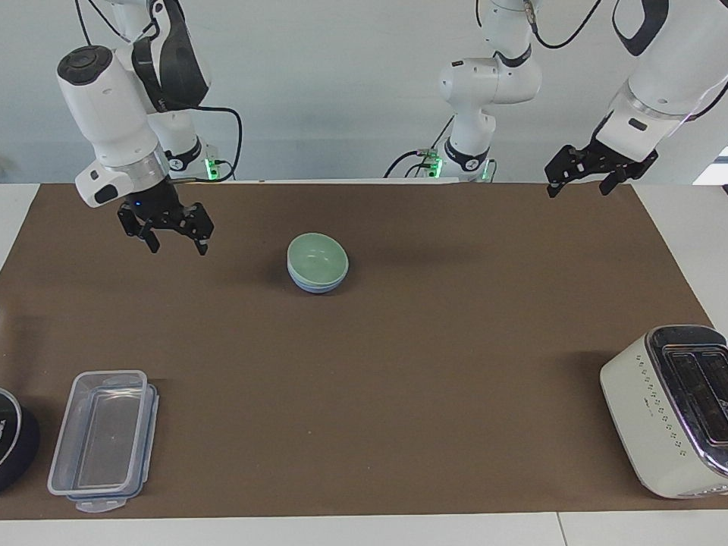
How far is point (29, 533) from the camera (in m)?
0.762
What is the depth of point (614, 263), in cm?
111.2
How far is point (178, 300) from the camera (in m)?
1.024
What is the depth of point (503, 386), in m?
0.924
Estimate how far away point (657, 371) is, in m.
0.770
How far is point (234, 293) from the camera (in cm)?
104.1
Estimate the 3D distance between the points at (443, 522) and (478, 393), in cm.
24.8
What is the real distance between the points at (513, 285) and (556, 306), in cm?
10.1
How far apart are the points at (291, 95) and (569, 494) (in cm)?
150.1
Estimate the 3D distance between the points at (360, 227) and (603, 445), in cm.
67.9
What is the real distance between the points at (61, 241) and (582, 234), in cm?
127.6
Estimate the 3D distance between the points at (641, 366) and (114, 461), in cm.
93.6
